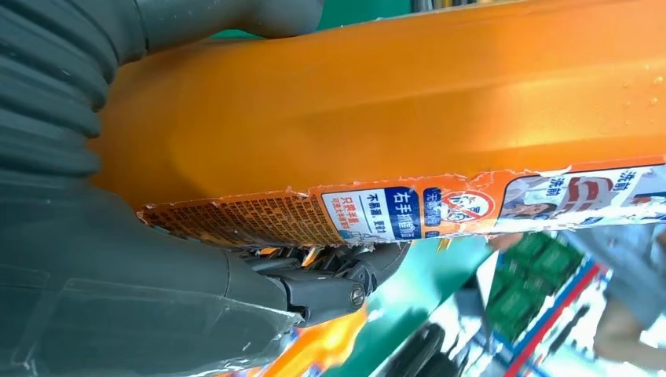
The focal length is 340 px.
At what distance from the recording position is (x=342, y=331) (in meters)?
0.419

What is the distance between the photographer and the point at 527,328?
2.288 metres

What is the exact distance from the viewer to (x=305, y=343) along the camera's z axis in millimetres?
399

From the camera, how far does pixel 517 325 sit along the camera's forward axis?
229.8 cm

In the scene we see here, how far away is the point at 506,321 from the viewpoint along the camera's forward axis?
2320 millimetres

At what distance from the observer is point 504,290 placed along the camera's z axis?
245.0 centimetres
